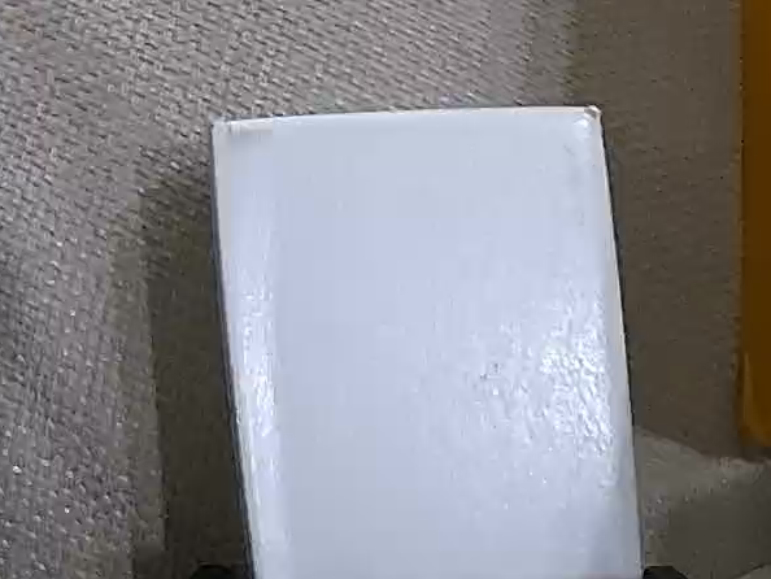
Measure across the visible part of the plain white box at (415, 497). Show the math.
True size ~ 5.0 cm
Opposite edges: (246, 511), (632, 480)
Size in the image = sqrt((632 - 246)**2 + (511 - 480)**2) = 387 px
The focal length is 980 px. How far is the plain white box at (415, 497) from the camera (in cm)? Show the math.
Distance from the camera = focal length * true size / size in the image = 980 * 5.0 / 387 = 12.7 cm
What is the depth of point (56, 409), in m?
0.128
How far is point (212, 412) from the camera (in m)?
0.138
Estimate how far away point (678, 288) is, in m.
0.171
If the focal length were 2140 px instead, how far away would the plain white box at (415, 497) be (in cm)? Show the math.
Distance from the camera = focal length * true size / size in the image = 2140 * 5.0 / 387 = 27.6 cm
